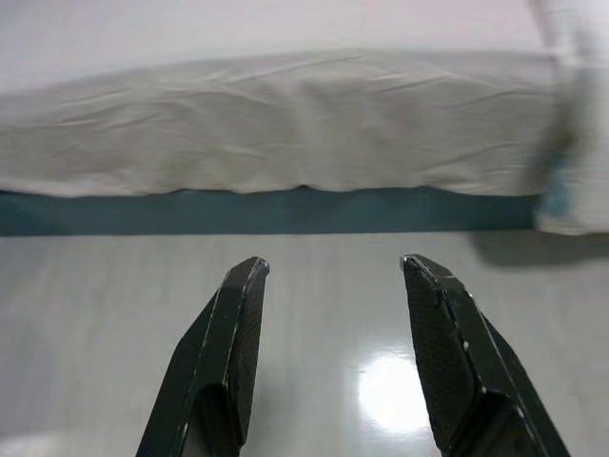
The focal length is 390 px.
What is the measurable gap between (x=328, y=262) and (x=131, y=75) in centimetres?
50.7

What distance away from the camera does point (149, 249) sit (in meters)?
0.89

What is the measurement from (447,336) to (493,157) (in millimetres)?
549

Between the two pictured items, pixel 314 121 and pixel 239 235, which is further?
pixel 239 235

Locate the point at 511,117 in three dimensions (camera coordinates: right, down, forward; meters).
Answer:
(0.256, -0.137, 0.494)

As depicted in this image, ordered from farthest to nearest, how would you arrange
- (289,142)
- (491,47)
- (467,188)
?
(467,188)
(289,142)
(491,47)

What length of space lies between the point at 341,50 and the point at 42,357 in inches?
33.39

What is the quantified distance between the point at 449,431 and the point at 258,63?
0.46m

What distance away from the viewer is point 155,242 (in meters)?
0.90

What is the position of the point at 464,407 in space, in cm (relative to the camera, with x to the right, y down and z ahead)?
(2.8, 3.2, 6.9)

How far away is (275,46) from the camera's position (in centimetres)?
46.8

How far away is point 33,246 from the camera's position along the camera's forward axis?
0.94m

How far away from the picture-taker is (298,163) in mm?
578

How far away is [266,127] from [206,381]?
48.8cm

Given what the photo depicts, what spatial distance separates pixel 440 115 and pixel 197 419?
1.648ft

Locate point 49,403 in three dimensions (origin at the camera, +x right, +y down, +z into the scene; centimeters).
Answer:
(-52.2, 35.7, 78.7)

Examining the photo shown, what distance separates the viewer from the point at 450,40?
0.45m

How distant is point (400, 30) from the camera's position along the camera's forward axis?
0.47 metres

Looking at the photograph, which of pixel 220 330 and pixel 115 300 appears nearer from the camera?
pixel 220 330

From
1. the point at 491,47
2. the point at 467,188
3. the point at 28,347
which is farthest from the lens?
the point at 28,347

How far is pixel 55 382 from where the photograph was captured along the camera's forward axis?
2.623 feet

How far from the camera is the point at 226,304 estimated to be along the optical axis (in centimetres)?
8.1

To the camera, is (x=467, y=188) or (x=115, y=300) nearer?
(x=467, y=188)
